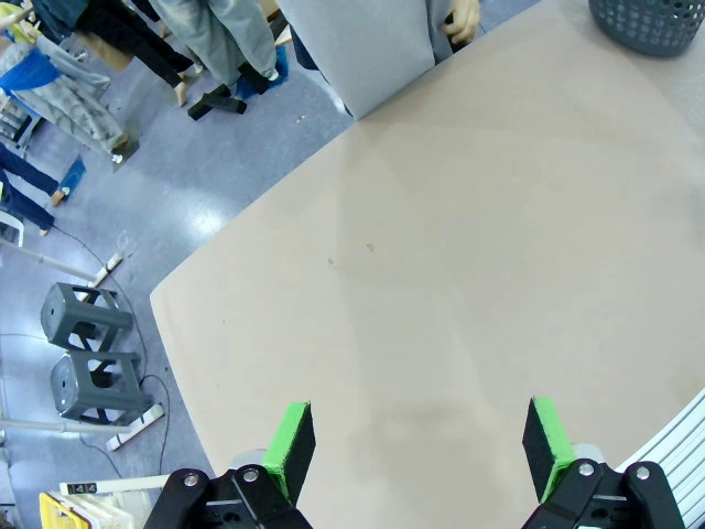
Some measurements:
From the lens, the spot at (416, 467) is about 0.42 m away.
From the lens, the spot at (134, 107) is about 2.47 m away.
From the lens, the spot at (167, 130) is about 2.19 m away.
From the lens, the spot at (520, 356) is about 0.41 m away.
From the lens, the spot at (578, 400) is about 0.37 m away.
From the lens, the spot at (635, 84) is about 0.43 m away.
